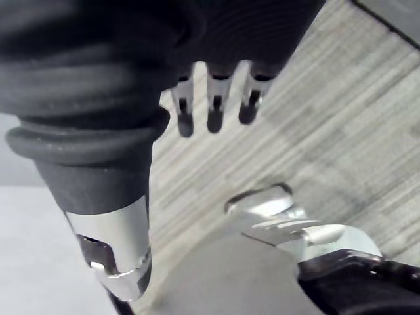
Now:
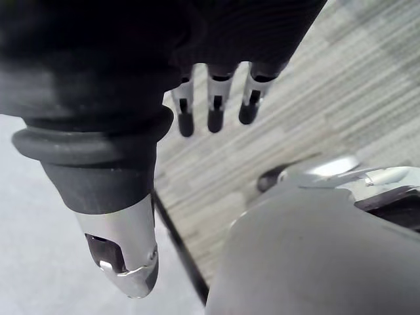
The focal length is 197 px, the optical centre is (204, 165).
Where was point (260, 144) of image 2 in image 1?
[181, 203]
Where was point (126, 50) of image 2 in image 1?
on the gripper
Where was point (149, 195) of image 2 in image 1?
on the gripper
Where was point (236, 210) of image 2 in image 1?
[167, 266]
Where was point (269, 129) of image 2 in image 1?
[186, 189]
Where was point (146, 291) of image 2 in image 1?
on the gripper
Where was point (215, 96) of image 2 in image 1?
on the gripper
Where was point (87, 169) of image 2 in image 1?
on the gripper
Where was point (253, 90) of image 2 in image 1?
on the gripper
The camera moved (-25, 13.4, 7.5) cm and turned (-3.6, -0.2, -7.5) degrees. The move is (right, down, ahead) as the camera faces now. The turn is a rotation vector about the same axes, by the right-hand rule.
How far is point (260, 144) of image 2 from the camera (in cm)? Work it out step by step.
Match in image 1: (181, 203)
Lens distortion: small
With the camera's turn undone = (181, 203) rotated by (3.6, 0.2, 7.5) degrees = (178, 187)
Parallax in x = 178 − 260 = -82 px
Pixels from centre = 178 − 204 = -26 px
Depth = (focal length × move right − pixels from centre × move ahead) / parallax = (197 × (-25) − (-26) × 7.5) / (-82) = (-4925 − (-195)) / (-82) = -4730 / (-82) = 57.7 cm
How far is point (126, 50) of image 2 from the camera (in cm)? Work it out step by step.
Match in image 1: it moves with the camera, so can't triangulate
Depth by eye ≈ 4.2 cm
